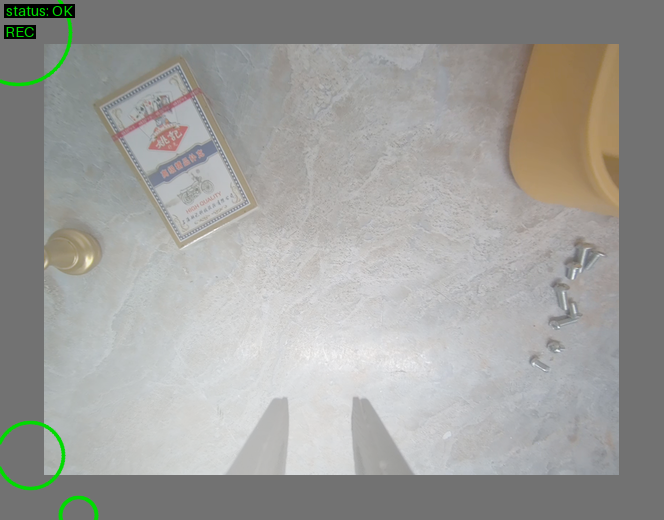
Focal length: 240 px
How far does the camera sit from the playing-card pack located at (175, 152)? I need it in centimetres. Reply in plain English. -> From where the picture was taken, the playing-card pack located at (175, 152) is about 14.2 cm away.
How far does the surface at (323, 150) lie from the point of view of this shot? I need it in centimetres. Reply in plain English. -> Measured from the camera, the surface at (323, 150) is 16.9 cm away.
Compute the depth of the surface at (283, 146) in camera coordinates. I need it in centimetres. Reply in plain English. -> Looking through the camera, the surface at (283, 146) is about 16.6 cm away.
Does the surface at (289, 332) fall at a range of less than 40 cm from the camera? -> yes
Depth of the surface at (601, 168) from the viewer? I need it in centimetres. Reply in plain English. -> Looking through the camera, the surface at (601, 168) is about 12.9 cm away.
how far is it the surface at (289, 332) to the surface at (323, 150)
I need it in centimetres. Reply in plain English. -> The surface at (323, 150) lies at a distance from the surface at (289, 332) of about 12.9 cm.
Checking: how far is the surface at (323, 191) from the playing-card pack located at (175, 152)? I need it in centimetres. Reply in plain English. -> The segment joining the surface at (323, 191) and the playing-card pack located at (175, 152) has a length of 9.3 cm.
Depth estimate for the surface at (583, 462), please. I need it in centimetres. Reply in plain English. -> The estimated depth of the surface at (583, 462) from the camera is 24.8 cm.
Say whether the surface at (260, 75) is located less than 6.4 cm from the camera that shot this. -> no
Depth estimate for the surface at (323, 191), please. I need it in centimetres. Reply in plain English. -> The surface at (323, 191) sits 17.4 cm from the camera.
